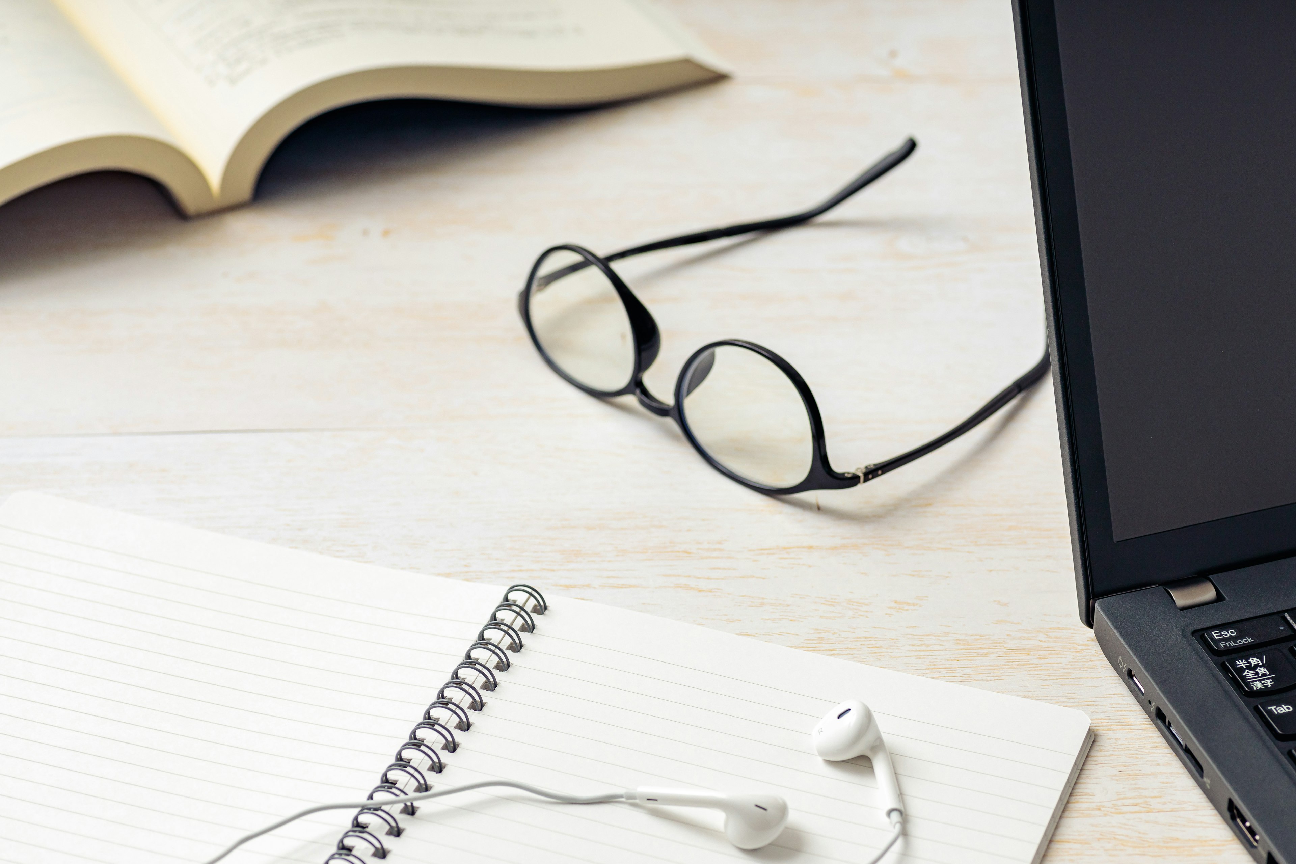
[request] Need depth of the eyeglass lens at (582, 321) from the camera. (Unit: cm) No need to be exact. Format: JSON
[reply] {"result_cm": 46}
[request] Find the depth of the earbud at (735, 808). (Unit: cm) No need to be exact. Format: JSON
[reply] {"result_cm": 33}
[request] What is the depth value of the eyeglasses at (716, 376) (cm)? No need to be exact. Format: JSON
[reply] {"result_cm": 42}
[request] Going by depth from the camera, is the eyeglass temple arm at (780, 222) the nearer one relative to the black eyeglass frame at (653, 349)? Format: JSON
[reply] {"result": false}
[request] Distance, the eyeglasses at (716, 376) to the eyeglass temple arm at (780, 222) (cm)? No need to be exact. Format: JSON
[reply] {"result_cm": 10}
[request] How far do you reckon the earbud at (735, 808) is from the surface at (586, 92) (cm)? No need to be exact. Format: JSON
[reply] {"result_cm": 32}
[request] Camera-to-surface at (1201, 659) range (cm)? No need to be exact. Format: JSON
[reply] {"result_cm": 35}
